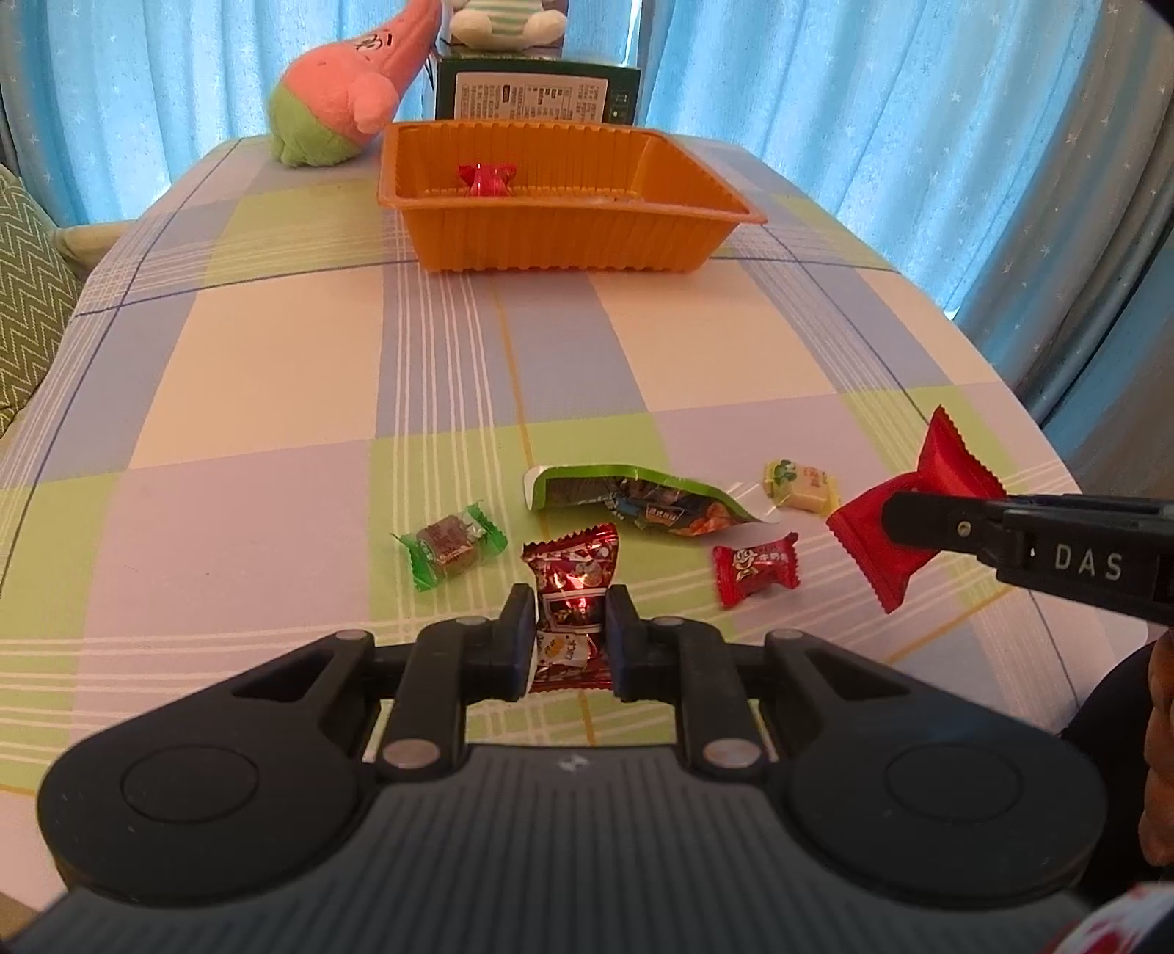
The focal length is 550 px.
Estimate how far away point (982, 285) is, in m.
0.911
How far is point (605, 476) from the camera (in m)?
0.221
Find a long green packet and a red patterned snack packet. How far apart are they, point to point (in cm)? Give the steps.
Long green packet: pixel (650, 498), depth ≈ 23.1 cm
Red patterned snack packet: pixel (572, 568), depth ≈ 15.0 cm
Gap across the image ≈ 3.6 cm
Depth gap = 23.1 - 15.0 = 8.1 cm
Straight-line distance = √(gap across the image² + depth gap²) = √(3.6² + 8.1²) = 8.9 cm
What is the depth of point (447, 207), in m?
0.293
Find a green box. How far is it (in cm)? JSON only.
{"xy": [470, 84], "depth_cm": 42.0}
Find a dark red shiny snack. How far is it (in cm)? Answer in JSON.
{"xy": [748, 571], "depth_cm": 22.7}
